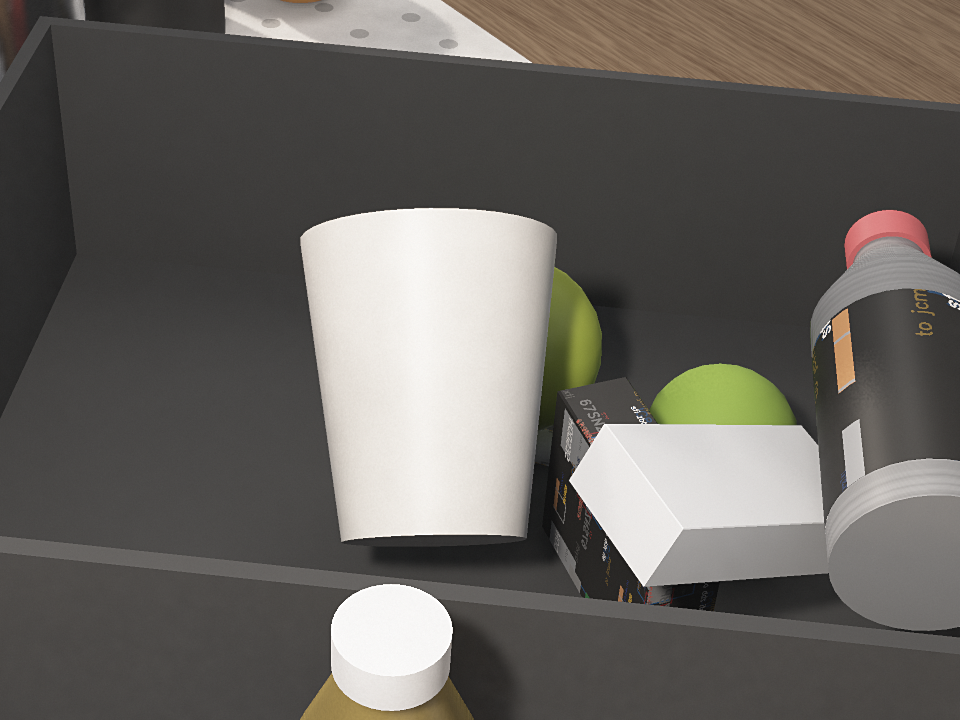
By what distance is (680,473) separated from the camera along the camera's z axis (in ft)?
1.747

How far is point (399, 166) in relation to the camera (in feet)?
2.416

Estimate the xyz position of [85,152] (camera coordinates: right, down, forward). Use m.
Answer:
(-0.172, -0.090, 0.746)

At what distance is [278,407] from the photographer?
709 millimetres

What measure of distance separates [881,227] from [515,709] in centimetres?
23.0

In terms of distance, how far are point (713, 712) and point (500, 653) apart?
6.5cm

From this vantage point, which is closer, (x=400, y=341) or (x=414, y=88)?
(x=400, y=341)

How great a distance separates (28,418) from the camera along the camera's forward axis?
0.695 metres

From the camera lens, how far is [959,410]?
52.0cm

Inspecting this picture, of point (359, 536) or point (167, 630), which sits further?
point (359, 536)

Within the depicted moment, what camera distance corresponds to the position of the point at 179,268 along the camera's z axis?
77.8cm

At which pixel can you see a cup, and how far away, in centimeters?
[430, 370], 56.0 centimeters

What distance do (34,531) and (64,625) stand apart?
158mm

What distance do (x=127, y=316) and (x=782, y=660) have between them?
375mm

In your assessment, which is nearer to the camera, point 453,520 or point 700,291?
point 453,520

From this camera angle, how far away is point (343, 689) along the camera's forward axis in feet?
1.389

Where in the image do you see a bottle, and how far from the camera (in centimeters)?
(891,426), 51.8 centimeters

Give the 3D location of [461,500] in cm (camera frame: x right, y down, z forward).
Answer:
(-0.6, 4.6, 56.0)

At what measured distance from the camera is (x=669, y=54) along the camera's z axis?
284.6 cm
